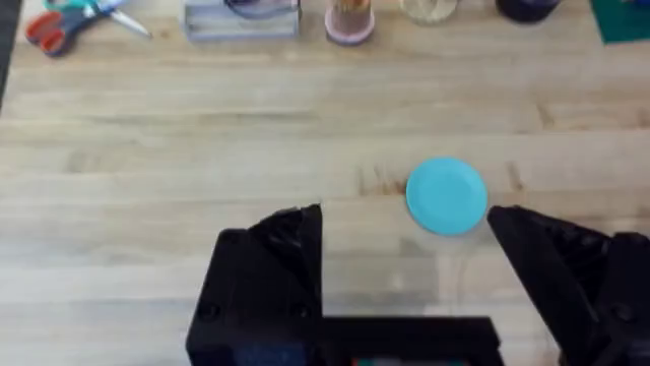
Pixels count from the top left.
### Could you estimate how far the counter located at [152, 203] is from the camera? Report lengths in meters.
0.539 meters.

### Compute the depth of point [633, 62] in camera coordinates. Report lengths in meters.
0.584 meters.

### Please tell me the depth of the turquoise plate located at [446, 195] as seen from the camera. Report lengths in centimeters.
53.1 centimeters.

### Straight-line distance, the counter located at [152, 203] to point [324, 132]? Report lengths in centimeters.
27.3 centimeters.

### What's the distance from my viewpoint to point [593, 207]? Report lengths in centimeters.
52.8 centimeters.

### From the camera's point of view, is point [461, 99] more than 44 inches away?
Nope.

